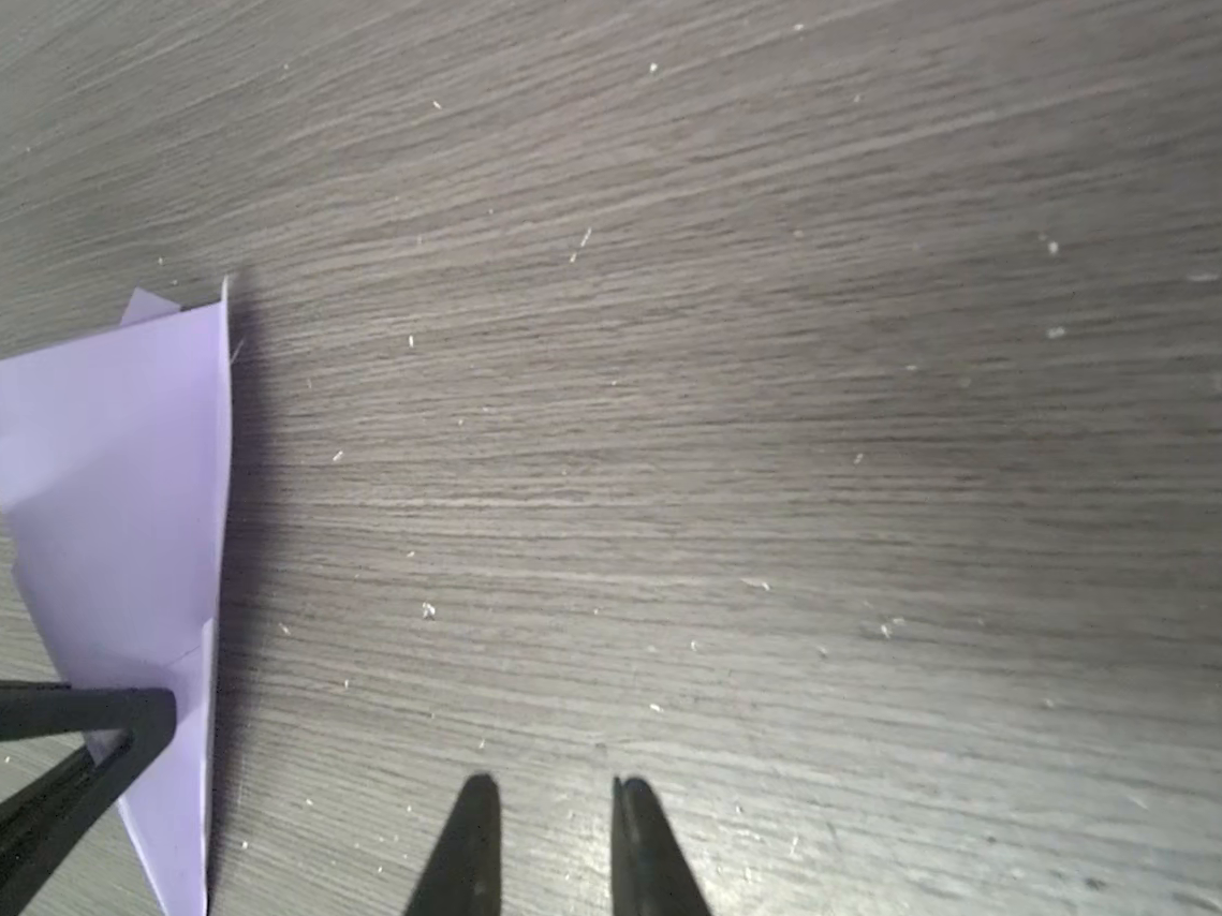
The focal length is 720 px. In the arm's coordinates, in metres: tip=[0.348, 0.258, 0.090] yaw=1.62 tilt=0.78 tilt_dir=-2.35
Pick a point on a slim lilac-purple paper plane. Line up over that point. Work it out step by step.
Slim lilac-purple paper plane: pixel (98, 423)
Where the gripper would land: (738, 671)
Error right in the picture ≈ -0.184 m
Error up in the picture ≈ 0.054 m
Picture right, in the arm's axes = (cos(yaw), sin(yaw)) = (cos(1.62), sin(1.62)) = (-0.049, 0.999)
Picture up, in the arm's axes = (-sin(yaw), cos(yaw)) = (-0.999, -0.049)
Move = error right * picture right + error up * picture up = -0.184 * (-0.049, 0.999) + 0.054 * (-0.999, -0.049) = (-0.045, -0.186) m
Target = tip + move = (0.348, 0.258) + (-0.045, -0.186) = (0.303, 0.072) m
Length of the move = sqrt((-0.045)^2 + (-0.186)^2) = 0.191 m
Lined up before moving (within 0.02 m)? 0.191 >= 0.02, so no
